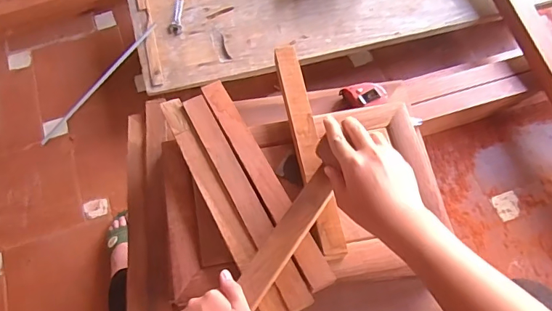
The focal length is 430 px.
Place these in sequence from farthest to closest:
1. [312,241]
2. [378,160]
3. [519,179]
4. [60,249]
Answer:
[519,179]
[60,249]
[312,241]
[378,160]

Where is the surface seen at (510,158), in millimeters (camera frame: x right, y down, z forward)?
(658, 11, 1277)

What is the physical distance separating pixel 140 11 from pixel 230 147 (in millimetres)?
950

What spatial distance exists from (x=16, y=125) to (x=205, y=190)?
104.0cm

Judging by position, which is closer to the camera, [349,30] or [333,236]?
[333,236]

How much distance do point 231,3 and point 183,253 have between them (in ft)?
3.31

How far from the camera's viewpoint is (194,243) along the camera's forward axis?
1.887 ft

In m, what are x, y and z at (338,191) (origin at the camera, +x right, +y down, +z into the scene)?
(0.071, 0.041, 0.497)

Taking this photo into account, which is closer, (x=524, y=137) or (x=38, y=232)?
(x=38, y=232)

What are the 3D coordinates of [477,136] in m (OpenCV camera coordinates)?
(0.578, -0.054, 1.300)

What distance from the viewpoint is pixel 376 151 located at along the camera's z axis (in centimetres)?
48.9

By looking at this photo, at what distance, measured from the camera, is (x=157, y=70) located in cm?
125.5

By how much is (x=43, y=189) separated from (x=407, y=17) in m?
1.18

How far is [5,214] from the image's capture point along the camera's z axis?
45.80 inches

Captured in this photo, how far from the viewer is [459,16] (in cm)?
131.9

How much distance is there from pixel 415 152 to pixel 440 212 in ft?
0.29

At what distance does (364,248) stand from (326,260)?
0.06 metres

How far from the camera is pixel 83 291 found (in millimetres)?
1059

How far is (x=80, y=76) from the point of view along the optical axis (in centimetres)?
137.7

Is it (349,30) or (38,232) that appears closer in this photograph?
(38,232)

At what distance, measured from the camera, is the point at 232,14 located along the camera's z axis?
1.35m

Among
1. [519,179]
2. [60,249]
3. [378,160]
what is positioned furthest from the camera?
[519,179]

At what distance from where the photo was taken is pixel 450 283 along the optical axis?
36.7cm
